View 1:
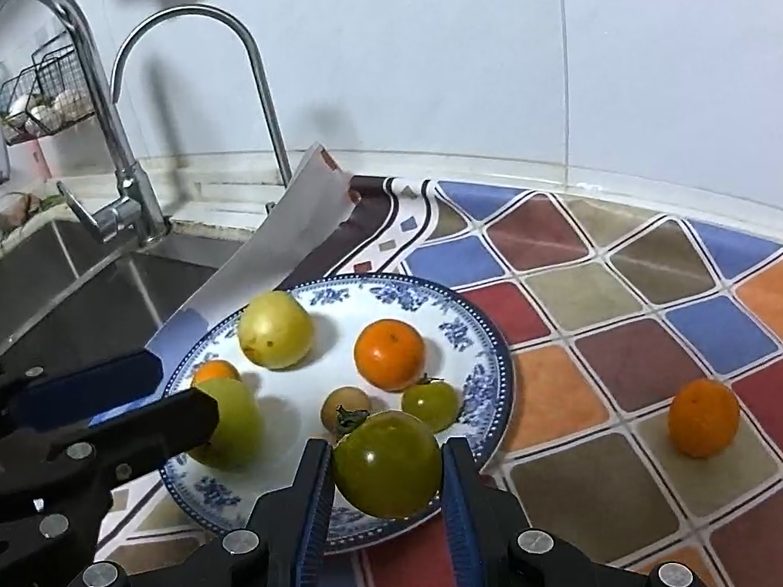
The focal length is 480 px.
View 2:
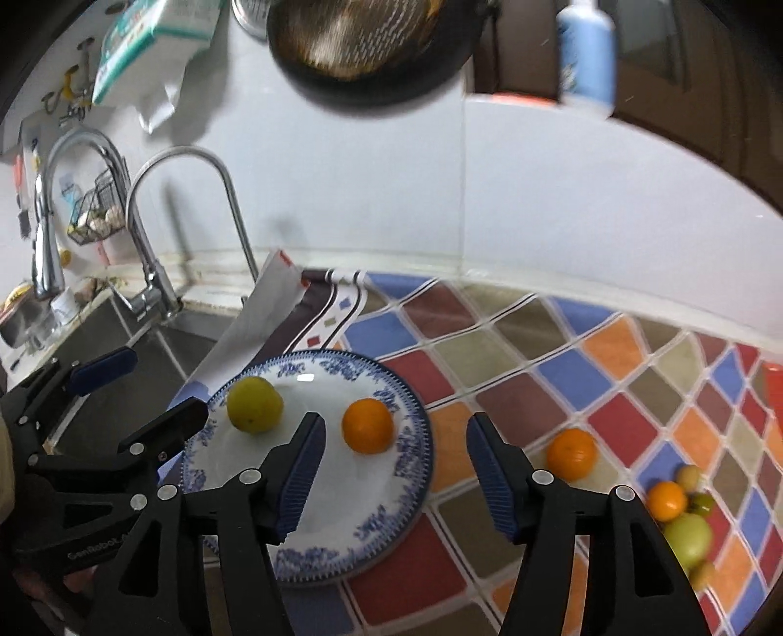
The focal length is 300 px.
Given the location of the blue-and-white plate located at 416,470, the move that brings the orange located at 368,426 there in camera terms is 3.4cm to the right, 3.1cm down and 1.0cm back.
